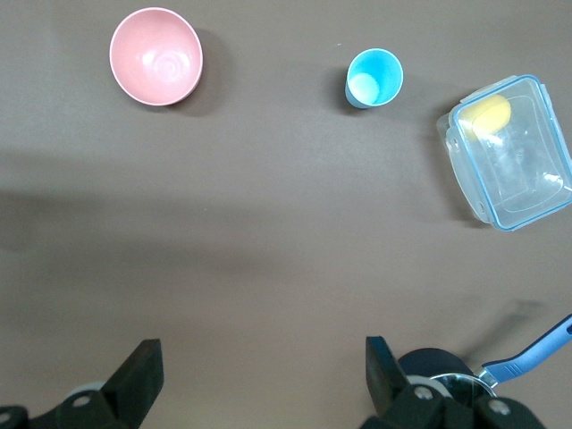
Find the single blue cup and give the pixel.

x=374, y=78

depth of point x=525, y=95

Estimated at 19.5 inches.

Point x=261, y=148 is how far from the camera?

About 22.1 inches from the camera.

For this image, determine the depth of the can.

I don't see a can.

